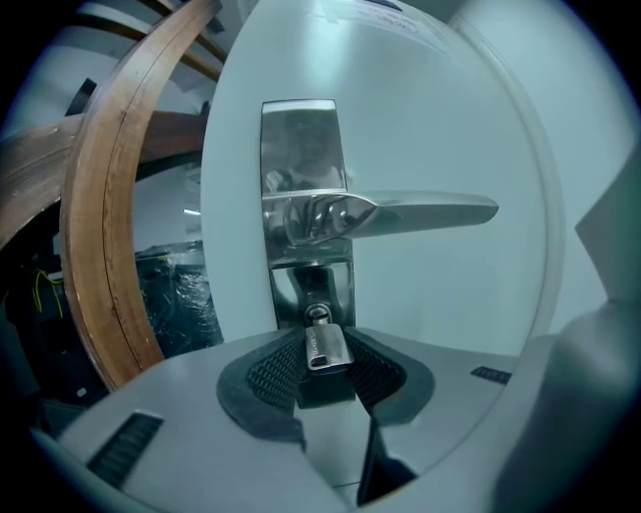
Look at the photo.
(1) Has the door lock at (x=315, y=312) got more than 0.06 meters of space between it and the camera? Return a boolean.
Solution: True
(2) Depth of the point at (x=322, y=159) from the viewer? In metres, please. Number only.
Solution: 0.095
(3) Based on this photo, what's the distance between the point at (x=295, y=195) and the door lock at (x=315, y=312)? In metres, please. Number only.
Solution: 0.084
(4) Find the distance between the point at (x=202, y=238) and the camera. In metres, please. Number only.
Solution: 0.091
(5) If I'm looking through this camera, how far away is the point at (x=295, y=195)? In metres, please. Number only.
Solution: 0.100
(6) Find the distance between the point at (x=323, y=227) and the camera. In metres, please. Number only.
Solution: 0.105
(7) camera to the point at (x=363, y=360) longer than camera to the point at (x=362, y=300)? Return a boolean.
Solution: False
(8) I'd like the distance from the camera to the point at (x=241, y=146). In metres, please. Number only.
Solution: 0.088
